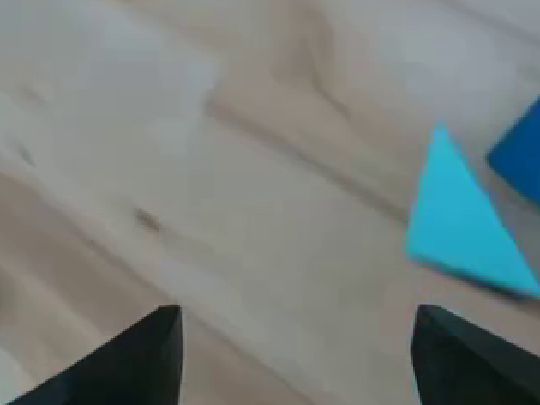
### the depth at the spot at 328,325?
(A) 933mm (B) 210mm (C) 1967mm (D) 443mm
(B) 210mm

### Has the spot at 86,400 got more than 100mm of space between it and the camera?
(A) Yes (B) No
(B) No

### Length of the straight line joining the spot at 86,400 and the spot at 150,208?
(A) 93mm (B) 177mm
(B) 177mm

### How far is the spot at 150,208 from where the picture was taken?
(A) 238mm (B) 111mm
(A) 238mm

### Please give distance of the spot at 168,229 from the spot at 328,325.
(A) 30mm (B) 78mm (C) 126mm (D) 49mm
(B) 78mm

### Measure the spot at 172,160 to the spot at 74,404, straight line.
(A) 326mm (B) 95mm (C) 176mm
(C) 176mm

